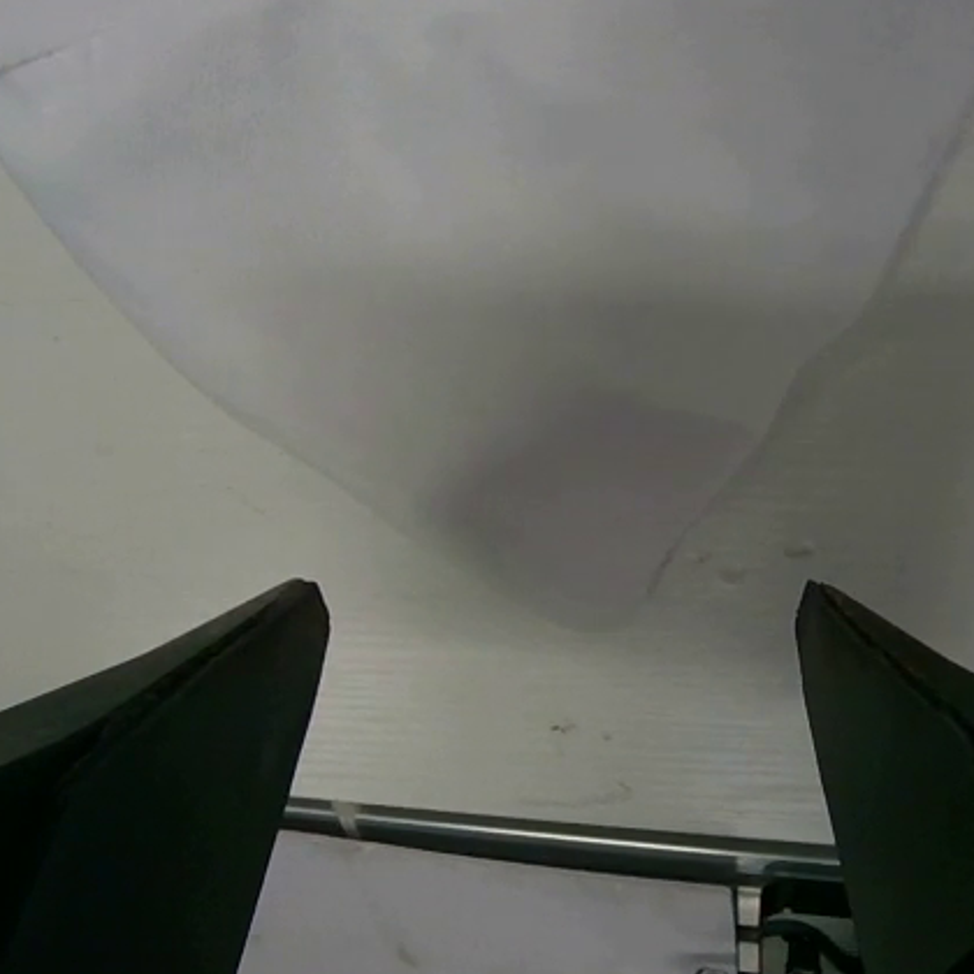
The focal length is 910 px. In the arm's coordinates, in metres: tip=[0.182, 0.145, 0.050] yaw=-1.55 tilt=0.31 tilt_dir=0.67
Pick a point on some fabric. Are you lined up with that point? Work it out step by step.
Fabric: at (497, 216)
Where the gripper would land: (610, 459)
Gap right in the image ≈ -0.020 m
Gap up in the image ≈ 0.048 m
Image right, in the arm's axes = (cos(yaw), sin(yaw)) = (cos(-1.55), sin(-1.55)) = (0.021, -1.000)
Image up, in the arm's axes = (-sin(yaw), cos(yaw)) = (1.000, 0.021)
Move = gap right * image right + gap up * image up = -0.020 * (0.021, -1.000) + 0.048 * (1.000, 0.021) = (0.048, 0.021) m
New position = tip + move = (0.182, 0.145) + (0.048, 0.021) = (0.230, 0.166) m
Length of the move = sqrt(0.048^2 + 0.021^2) = 0.052 m
Lined up (within 0.02 m)? 0.052 >= 0.02, so no
